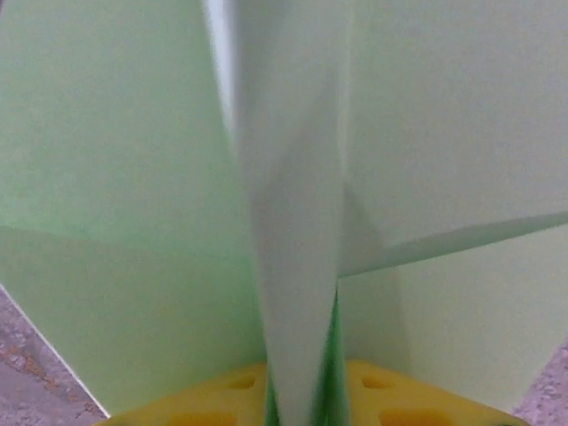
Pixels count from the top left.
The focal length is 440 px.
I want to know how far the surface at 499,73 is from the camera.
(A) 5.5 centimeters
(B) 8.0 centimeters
(B)

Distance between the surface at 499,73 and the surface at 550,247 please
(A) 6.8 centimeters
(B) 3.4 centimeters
(B)

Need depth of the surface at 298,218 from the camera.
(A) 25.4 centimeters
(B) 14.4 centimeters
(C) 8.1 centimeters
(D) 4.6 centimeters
(C)

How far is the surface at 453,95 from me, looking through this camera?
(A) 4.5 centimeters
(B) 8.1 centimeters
(B)

